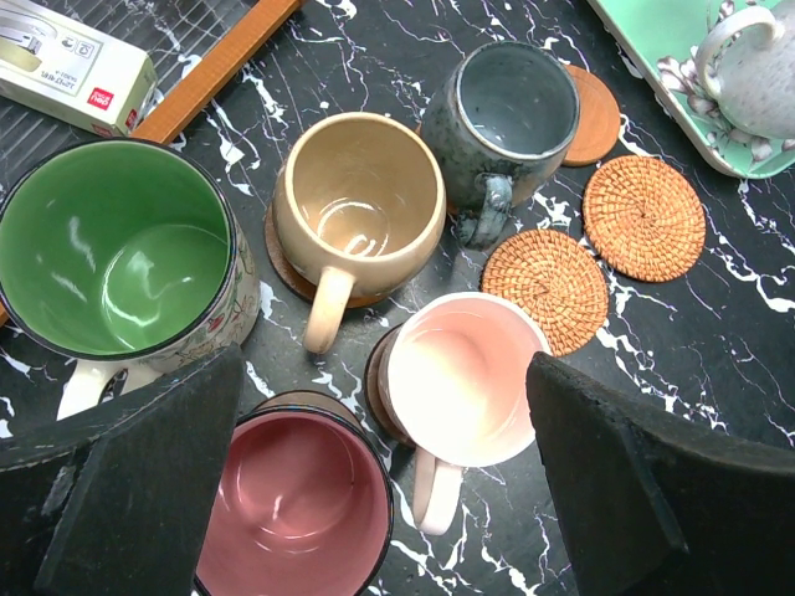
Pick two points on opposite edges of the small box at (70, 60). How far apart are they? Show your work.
Physical span ≈ 6.2 cm
Endpoints: (48, 115), (85, 27)
Span in the image = √((85 - 48)² + (115 - 27)²) = 95 px
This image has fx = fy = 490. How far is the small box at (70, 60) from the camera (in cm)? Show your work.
Depth = focal length × physical span / span in the image = 490 × 6.2 / 95 = 32.0 cm
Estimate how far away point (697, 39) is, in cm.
43.3
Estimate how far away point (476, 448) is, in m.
0.254
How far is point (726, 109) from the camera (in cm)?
39.4
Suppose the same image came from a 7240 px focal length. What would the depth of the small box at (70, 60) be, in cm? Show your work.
Depth = focal length × physical span / span in the image = 7240 × 6.2 / 95 = 472.5 cm
